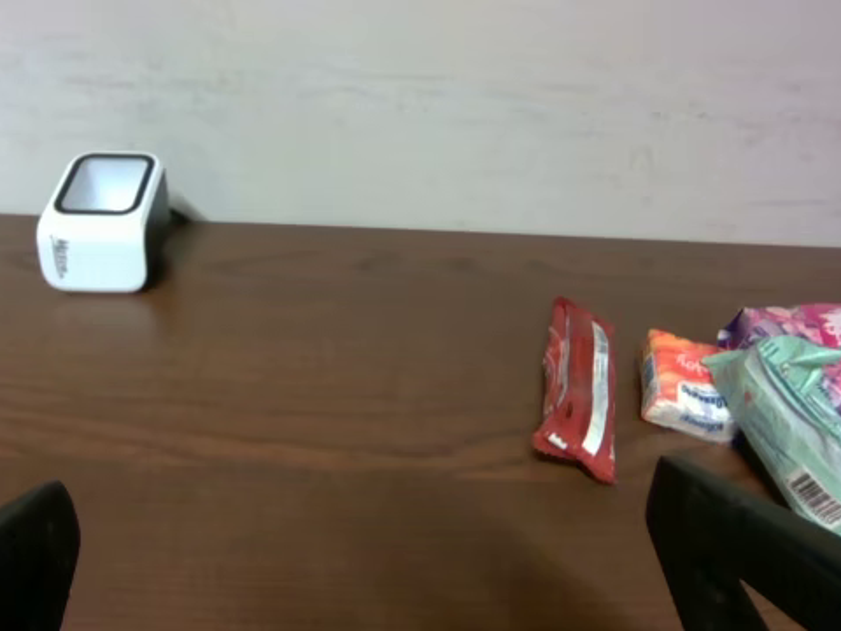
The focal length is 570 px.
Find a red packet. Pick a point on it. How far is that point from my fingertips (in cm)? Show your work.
Where the fingertips would meet: at (345, 522), depth ≈ 9.5 cm
Red packet: at (572, 437), depth ≈ 32.0 cm
Forward = object depth - fingertip depth = 32.0 - 9.5 = 22.5 cm
Right of the fingertips ≈ 12.7 cm
Down from the fingertips ≈ 3.5 cm
Straight-line distance = sqrt(forward^2 + right^2 + down^2) = sqrt(22.5^2 + 12.7^2 + 3.5^2) = 26.1 cm
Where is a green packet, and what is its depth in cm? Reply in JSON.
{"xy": [840, 472], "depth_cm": 27.1}
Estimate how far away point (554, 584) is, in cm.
26.6
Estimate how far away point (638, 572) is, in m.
0.273
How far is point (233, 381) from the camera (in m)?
0.388
